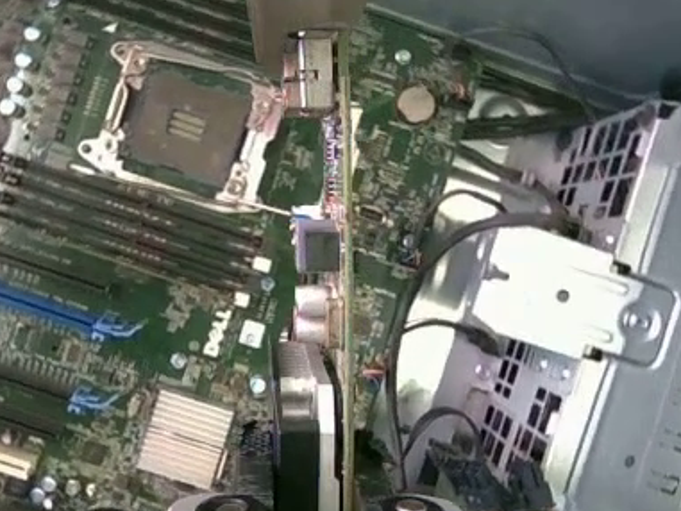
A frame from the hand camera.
The motherboard located at (68, 217) appears at a camera distance of 0.363 metres.
Relative to the camera, the metal drive cage located at (656, 308) sits at a depth of 0.319 metres.
In this image, the depth of the surface at (356, 95) is roughly 0.383 metres.
Looking through the camera, the surface at (504, 54) is about 0.385 metres away.
